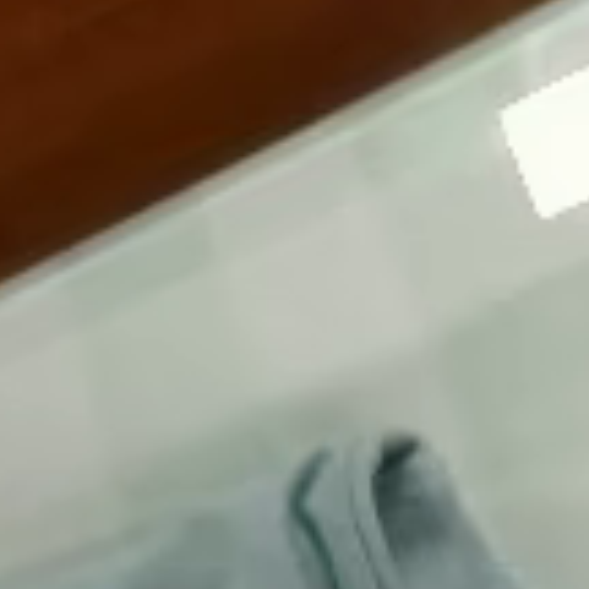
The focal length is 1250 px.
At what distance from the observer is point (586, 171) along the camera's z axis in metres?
0.283

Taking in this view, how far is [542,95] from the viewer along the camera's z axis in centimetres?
29.9

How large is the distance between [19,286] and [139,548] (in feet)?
0.277

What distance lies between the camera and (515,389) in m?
0.266

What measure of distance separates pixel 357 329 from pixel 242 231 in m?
0.041

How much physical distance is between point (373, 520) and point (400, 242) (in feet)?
0.215

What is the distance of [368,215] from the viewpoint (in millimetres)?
295

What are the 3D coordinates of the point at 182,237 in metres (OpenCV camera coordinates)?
(-0.027, -0.014, 0.309)

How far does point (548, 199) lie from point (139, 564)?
0.120m

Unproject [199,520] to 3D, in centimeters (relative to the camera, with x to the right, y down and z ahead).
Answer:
(-2.1, 5.0, 27.3)

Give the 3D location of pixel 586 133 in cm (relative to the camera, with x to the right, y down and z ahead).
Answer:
(6.3, -3.4, 28.9)

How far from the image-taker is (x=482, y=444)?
262 mm

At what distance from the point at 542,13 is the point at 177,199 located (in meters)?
0.097

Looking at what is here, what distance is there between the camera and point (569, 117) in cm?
29.4

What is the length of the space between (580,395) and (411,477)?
0.038m

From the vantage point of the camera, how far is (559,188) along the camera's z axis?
28.3 cm

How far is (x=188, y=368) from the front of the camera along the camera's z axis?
11.42 inches

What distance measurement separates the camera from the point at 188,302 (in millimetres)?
299
